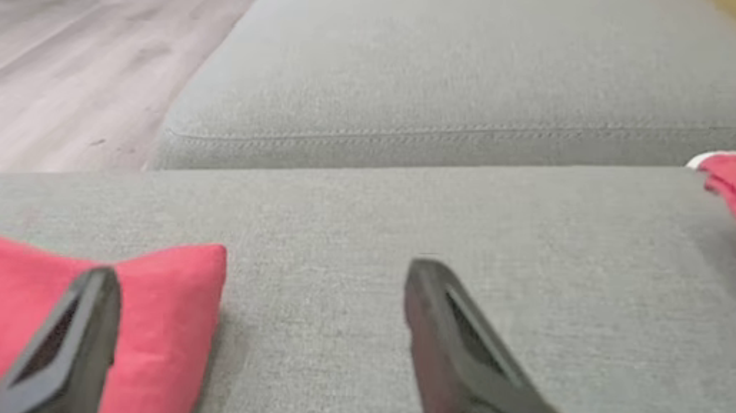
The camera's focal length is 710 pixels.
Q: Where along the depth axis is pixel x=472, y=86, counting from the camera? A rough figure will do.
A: 59 centimeters
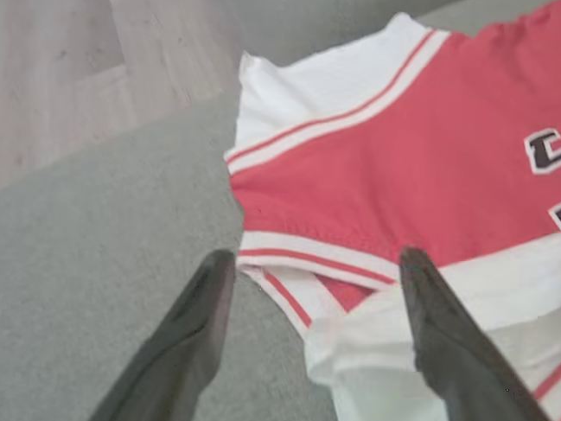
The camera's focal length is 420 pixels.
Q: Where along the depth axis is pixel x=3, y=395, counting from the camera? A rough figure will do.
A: 20 centimeters
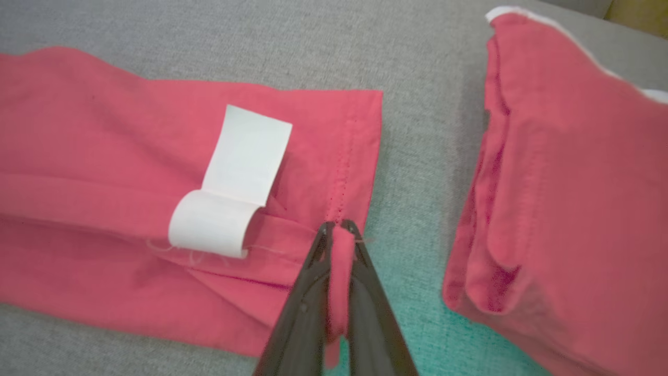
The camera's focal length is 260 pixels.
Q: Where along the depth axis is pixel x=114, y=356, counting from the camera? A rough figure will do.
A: 11 centimeters
